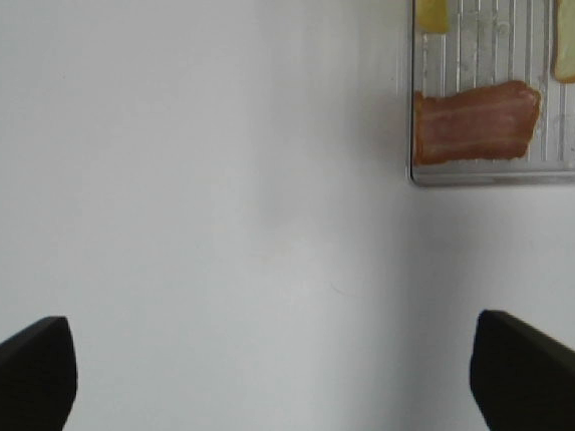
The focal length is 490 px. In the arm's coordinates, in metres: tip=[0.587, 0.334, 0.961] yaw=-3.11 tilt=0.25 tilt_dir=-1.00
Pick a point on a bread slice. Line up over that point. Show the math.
Bread slice: pixel (574, 65)
Where the gripper would land: (309, 217)
Offset right in the image ≈ 0.155 m
Offset up in the image ≈ 0.101 m
Image right, in the arm's axes = (cos(yaw), sin(yaw)) = (cos(-3.11), sin(-3.11)) = (-1.000, -0.032)
Image up, in the arm's axes = (-sin(yaw), cos(yaw)) = (0.032, -1.000)
Move = offset right × image right + offset up × image up = 0.155 × (-1.000, -0.032) + 0.101 × (0.032, -1.000) = (-0.152, -0.106) m
Goal = tip + move = (0.587, 0.334) + (-0.152, -0.106) = (0.435, 0.228) m
Distance to move = √((-0.152)² + (-0.106)²) = 0.185 m
Lined up to begin with (within 0.02 m)? 0.185 ≥ 0.02, so no
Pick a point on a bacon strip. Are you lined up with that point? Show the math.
Bacon strip: pixel (486, 122)
Where the gripper would land: (309, 217)
Offset right in the image ≈ 0.111 m
Offset up in the image ≈ 0.068 m
Image right, in the arm's axes = (cos(yaw), sin(yaw)) = (cos(-3.11), sin(-3.11)) = (-1.000, -0.032)
Image up, in the arm's axes = (-sin(yaw), cos(yaw)) = (0.032, -1.000)
Move = offset right × image right + offset up × image up = 0.111 × (-1.000, -0.032) + 0.068 × (0.032, -1.000) = (-0.109, -0.072) m
Goal = tip + move = (0.587, 0.334) + (-0.109, -0.072) = (0.478, 0.262) m
Distance to move = √((-0.109)² + (-0.072)²) = 0.131 m
Lined up (within 0.02 m)? 0.131 ≥ 0.02, so no
